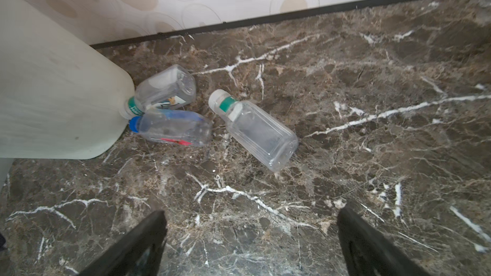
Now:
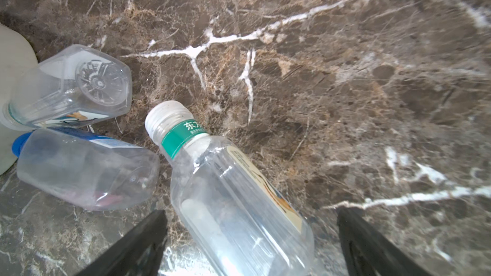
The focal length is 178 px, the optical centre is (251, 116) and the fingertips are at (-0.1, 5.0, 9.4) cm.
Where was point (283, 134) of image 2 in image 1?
[281, 103]
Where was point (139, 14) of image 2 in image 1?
[198, 52]
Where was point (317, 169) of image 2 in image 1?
[300, 118]
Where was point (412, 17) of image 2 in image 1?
[340, 41]
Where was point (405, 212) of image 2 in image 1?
[347, 131]
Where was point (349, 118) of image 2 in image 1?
[314, 90]
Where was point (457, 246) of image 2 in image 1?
[373, 143]
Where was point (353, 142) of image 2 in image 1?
[317, 101]
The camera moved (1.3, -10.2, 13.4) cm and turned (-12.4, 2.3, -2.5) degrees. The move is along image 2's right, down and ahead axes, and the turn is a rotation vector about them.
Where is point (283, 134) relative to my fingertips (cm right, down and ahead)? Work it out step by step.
Same point in image 1: (281, 103)
Lens distortion: small
Corrected for the turn = (281, 103) rotated by (12.4, -2.3, 2.5) degrees = (276, 64)
Disparity in y = 64 − 134 = -70 px
Pixels from centre = 64 − 116 = -52 px
Depth = (focal length × move down − pixels from centre × move ahead) / disparity = (178 × (-10.2) − (-52) × 13.4) / (-70) = (-1815.6 − (-696.8)) / (-70) = -1118.8 / (-70) = 16.0 cm
Right of the camera = (x − centre x) × depth / focal length = (283 − 251) × 16.0 / 178 = 2.9 cm
Down from the camera = (y − centre y) × depth / focal length = (134 − 116) × 16.0 / 178 = 1.6 cm
Offset = (right, down, depth) − fingertips = (2.9, 1.6, 16.0) − (-0.1, 5.0, 9.4) = (3.0, -3.4, 6.6) cm
If I closed now, would that point be between the fingertips? no
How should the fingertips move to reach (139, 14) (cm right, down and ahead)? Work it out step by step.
Same point in image 1: (198, 52)
Lens distortion: small
Corrected for the turn = (198, 52) rotated by (12.4, -2.3, 2.5) degrees = (188, 0)
Disparity in x = 188 − 139 = 49 px
Pixels from centre = 188 − 251 = -63 px
Depth = (focal length × move right − pixels from centre × move ahead) / disparity = (178 × 1.3 − (-63) × 13.4) / 49 = (231.4 − (-844.2)) / 49 = 1075.6 / 49 = 22.0 cm
Right of the camera ≈ -13.9 cm
Down from the camera ≈ -11.9 cm
Offset = (right, down, depth) − fingertips = (-13.9, -11.9, 22.0) − (-0.1, 5.0, 9.4) = (-13.8, -16.9, 12.6) cm
If I closed now, would that point be between the fingertips? no
